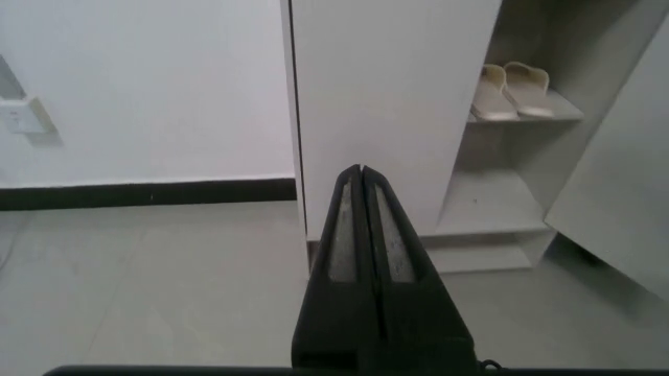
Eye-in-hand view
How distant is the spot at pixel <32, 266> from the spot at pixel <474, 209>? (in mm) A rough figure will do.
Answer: approx 952 mm
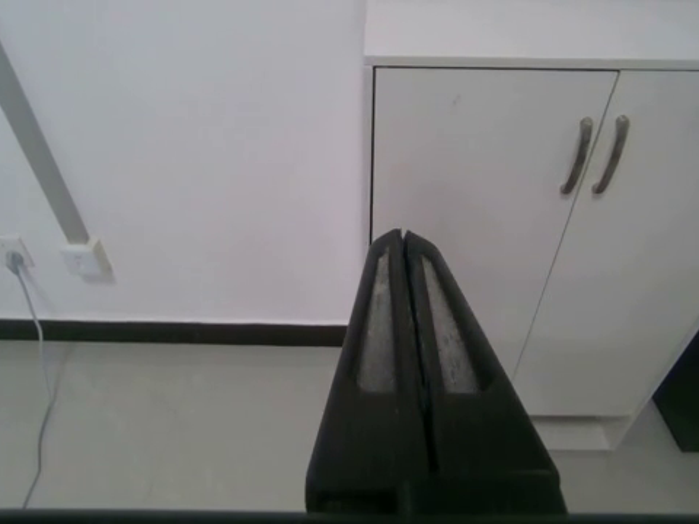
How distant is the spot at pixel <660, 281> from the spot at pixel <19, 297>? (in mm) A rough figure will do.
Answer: approx 1226 mm
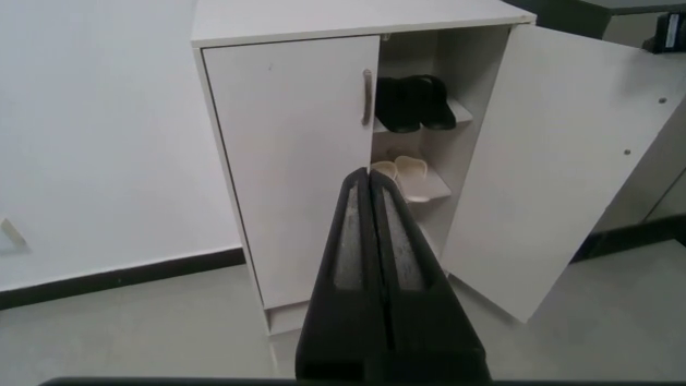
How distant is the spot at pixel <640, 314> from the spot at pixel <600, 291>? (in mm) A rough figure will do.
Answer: approx 112 mm
